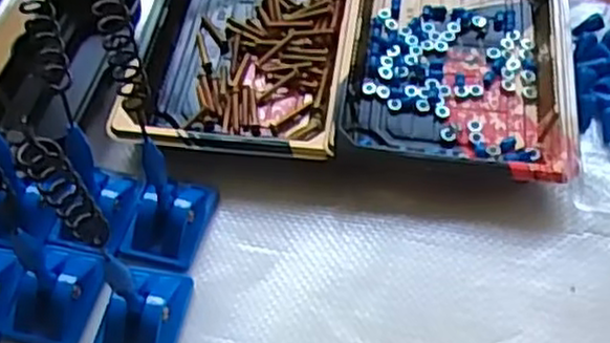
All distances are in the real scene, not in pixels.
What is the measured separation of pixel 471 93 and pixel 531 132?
0.036 m

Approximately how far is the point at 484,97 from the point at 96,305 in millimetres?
213

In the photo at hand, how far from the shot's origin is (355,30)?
1.298 feet

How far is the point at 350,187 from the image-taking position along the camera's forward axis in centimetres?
36.0

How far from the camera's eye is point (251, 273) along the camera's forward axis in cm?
34.4

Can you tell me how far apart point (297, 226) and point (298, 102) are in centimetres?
7.3

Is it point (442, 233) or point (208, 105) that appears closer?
point (442, 233)

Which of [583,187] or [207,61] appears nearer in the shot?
[583,187]

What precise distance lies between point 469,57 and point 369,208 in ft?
0.354

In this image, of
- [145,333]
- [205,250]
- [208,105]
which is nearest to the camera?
[145,333]

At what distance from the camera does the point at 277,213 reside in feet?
1.191

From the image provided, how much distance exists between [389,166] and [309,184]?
3.8cm

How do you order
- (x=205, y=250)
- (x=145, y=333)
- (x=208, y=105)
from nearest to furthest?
1. (x=145, y=333)
2. (x=205, y=250)
3. (x=208, y=105)

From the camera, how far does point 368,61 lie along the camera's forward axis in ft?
1.324

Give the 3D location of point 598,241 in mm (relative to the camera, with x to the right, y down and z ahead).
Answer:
(129, 30, 345)

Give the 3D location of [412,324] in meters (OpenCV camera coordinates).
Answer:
(0.044, 0.063, 0.324)

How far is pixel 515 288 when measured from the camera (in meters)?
0.333

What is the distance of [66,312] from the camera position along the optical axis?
0.327 m

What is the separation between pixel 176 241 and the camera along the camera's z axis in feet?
1.132

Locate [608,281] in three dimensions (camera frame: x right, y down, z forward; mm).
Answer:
(128, 46, 334)

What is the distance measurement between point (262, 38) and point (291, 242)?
12.6 centimetres

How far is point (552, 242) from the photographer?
0.345m

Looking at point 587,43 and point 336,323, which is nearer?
point 336,323
